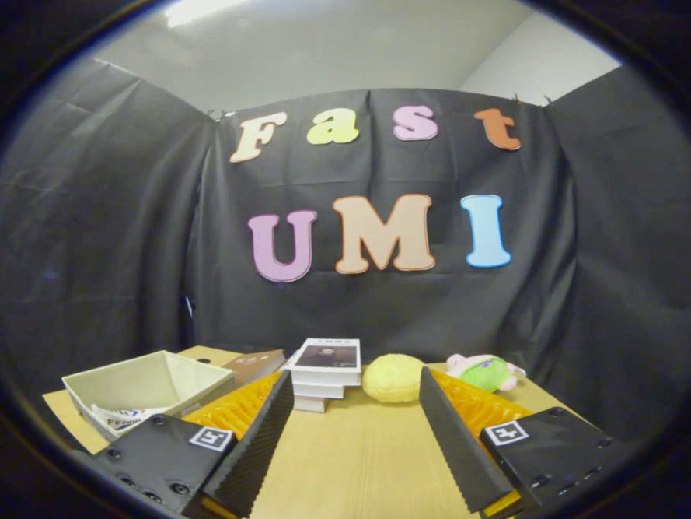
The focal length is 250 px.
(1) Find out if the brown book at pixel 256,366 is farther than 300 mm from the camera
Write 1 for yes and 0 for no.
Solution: 1
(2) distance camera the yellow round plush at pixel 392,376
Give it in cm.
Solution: Its depth is about 51.7 cm.
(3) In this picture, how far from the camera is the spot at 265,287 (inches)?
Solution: About 43.0 in.
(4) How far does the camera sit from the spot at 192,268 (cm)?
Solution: 112.5 cm, roughly.
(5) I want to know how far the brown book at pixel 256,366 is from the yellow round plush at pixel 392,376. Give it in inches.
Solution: I'd say 14.7 in.
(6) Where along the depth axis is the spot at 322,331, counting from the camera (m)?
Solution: I'd say 1.028 m.
